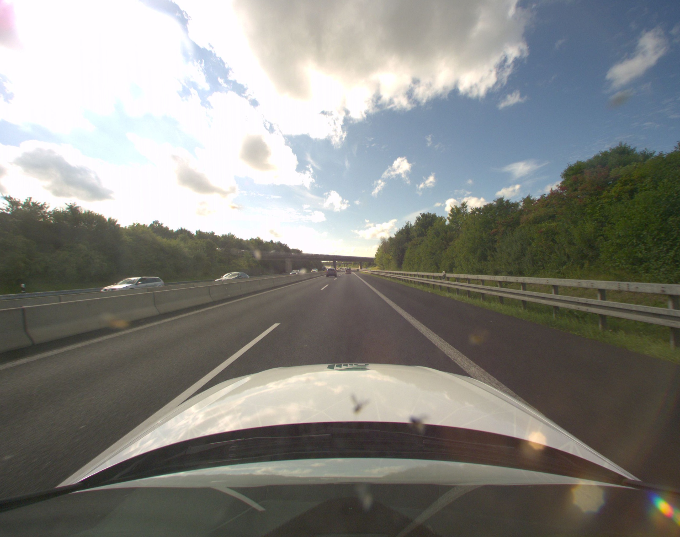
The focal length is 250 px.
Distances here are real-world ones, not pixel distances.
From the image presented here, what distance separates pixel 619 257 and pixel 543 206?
4.19m

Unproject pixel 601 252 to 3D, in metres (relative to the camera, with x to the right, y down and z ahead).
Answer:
(9.12, -0.49, 9.03)

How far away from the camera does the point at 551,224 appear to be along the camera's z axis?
11712mm

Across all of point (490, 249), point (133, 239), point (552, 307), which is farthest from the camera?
point (133, 239)

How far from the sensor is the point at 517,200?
16.5 metres

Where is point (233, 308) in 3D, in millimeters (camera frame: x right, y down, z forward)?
(-4532, 1648, 10322)

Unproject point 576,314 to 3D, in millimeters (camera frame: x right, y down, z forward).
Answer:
(6493, 1324, 7123)

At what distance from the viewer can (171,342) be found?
554 cm

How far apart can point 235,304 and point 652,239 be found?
582 inches

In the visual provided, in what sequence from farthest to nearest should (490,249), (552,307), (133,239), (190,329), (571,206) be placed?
(133,239)
(490,249)
(571,206)
(552,307)
(190,329)

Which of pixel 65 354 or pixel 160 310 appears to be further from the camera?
pixel 160 310

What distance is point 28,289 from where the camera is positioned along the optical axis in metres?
21.1

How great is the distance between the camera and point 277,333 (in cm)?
622

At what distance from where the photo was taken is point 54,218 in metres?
28.9

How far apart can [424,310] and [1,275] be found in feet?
104

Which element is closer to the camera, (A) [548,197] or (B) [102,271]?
(A) [548,197]

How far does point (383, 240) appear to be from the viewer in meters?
72.9

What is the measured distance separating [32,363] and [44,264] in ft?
99.6

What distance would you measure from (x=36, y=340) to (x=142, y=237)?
40433mm

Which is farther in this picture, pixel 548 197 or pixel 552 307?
pixel 548 197

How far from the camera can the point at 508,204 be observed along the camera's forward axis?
18078 millimetres

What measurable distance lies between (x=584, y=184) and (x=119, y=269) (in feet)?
144

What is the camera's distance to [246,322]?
7.51 metres
